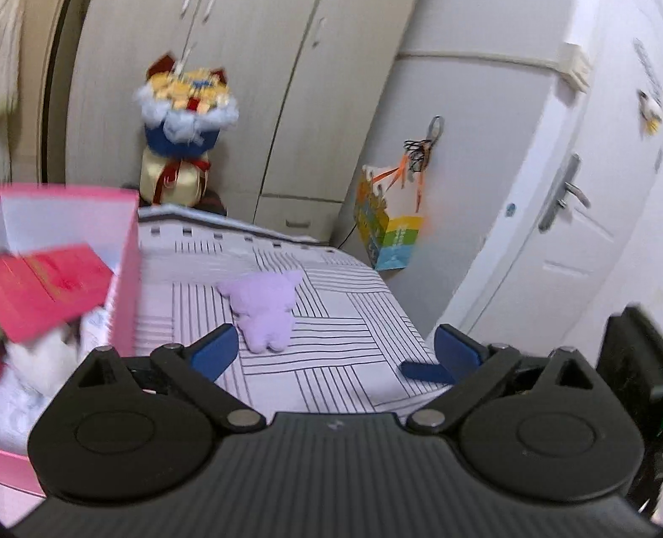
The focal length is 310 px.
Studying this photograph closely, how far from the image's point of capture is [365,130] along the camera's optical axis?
1.075 meters

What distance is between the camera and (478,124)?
66.5 centimetres

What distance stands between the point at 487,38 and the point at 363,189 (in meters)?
0.590

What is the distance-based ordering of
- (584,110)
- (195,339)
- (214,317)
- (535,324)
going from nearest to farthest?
(195,339), (214,317), (584,110), (535,324)

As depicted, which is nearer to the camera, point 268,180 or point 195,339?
point 195,339

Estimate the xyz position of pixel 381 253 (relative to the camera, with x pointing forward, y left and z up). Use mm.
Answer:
(847, -135, 42)

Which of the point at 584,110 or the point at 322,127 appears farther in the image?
the point at 322,127

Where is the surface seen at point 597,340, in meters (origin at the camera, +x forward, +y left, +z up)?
(1.040, -1.225, -0.351)

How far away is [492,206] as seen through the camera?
0.635 m

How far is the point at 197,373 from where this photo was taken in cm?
8.0

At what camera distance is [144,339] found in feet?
0.922

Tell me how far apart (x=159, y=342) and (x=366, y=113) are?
3.378ft

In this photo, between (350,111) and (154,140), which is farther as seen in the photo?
(350,111)

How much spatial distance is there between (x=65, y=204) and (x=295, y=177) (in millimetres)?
886

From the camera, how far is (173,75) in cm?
57.5

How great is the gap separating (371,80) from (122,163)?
0.881 metres

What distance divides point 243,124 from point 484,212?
747 mm

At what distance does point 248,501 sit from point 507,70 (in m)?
0.854

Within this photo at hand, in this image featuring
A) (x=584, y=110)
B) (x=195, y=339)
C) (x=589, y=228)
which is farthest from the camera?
(x=589, y=228)

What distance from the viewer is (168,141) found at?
23.81 inches

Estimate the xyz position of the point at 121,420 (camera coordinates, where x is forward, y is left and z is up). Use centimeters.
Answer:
(5.2, 4.6, -3.4)

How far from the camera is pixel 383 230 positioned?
804mm

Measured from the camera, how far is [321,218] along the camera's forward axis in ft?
4.079
